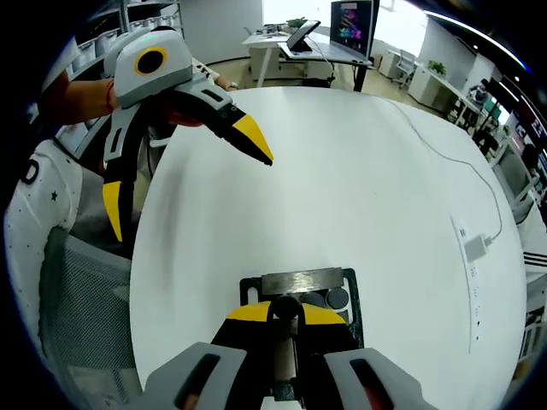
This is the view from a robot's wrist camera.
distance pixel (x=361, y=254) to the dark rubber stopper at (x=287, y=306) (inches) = 5.6
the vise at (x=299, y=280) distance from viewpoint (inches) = 6.3
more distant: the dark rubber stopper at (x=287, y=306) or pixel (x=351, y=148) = pixel (x=351, y=148)
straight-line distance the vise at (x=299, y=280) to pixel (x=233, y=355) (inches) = 4.6
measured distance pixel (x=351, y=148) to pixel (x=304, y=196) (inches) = 5.9
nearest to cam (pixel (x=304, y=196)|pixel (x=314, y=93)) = pixel (x=304, y=196)
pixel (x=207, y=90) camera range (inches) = 5.2
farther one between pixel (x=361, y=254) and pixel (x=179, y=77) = pixel (x=361, y=254)
